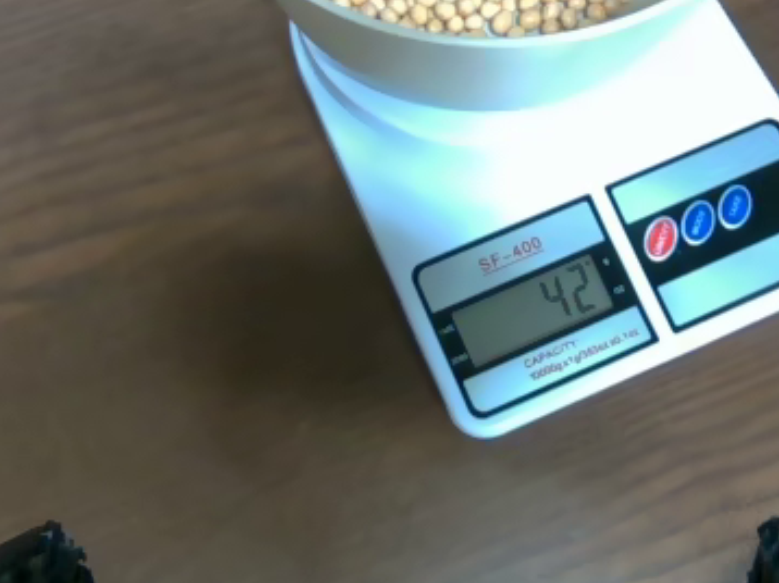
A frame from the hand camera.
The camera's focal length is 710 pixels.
<question>A puck slides from the grey display horizontally toward the right border of the image. Will it go over the image's central vertical line?</question>
<answer>no</answer>
<question>After rotating the image 180 degrees, does the blue MODE button at pixel (736, 201) appear to the left of the grey display?</question>
<answer>yes</answer>
<question>If the photo were flipped vertically, which side would the blue MODE button at pixel (736, 201) be on, right or left?</question>
<answer>right</answer>
